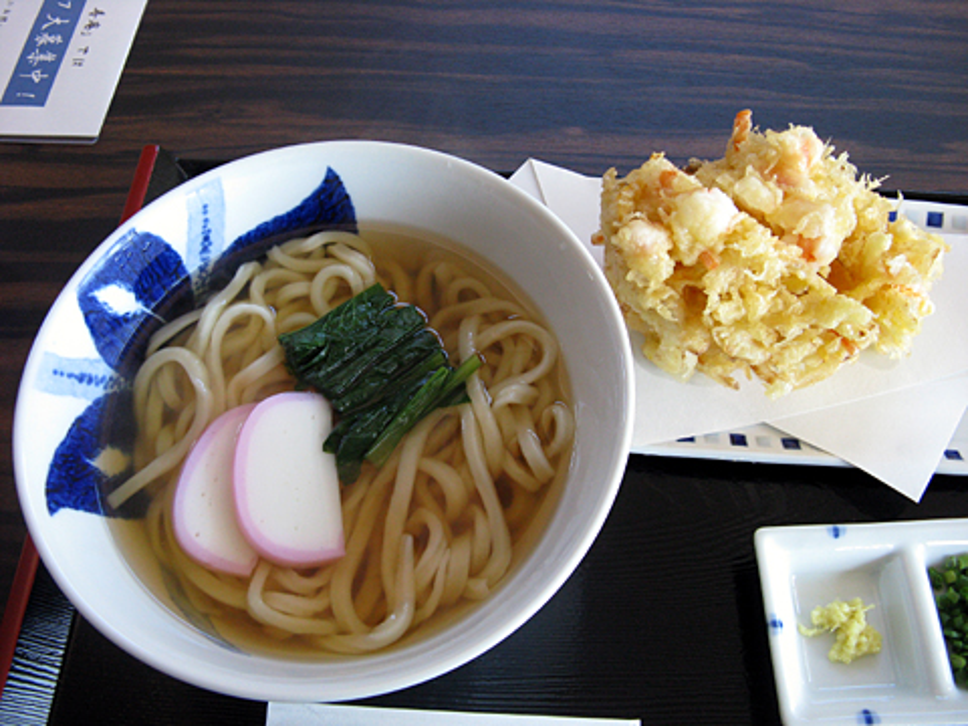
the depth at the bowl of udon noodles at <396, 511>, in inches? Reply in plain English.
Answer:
The bowl of udon noodles at <396, 511> lies at roughly 10.6 in from the camera.
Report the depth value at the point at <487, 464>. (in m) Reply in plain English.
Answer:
From the lens, the point at <487, 464> is about 0.275 m away.
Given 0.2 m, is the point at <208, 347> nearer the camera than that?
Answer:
Nope
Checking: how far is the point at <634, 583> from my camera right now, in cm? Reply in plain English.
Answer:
From the viewpoint of this photo, the point at <634, 583> is 27.9 cm away.
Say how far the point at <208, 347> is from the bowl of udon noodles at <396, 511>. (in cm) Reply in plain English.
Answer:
distance from the point at <208, 347> to the bowl of udon noodles at <396, 511> is roughly 8.9 cm
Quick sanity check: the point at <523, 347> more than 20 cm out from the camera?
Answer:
Yep
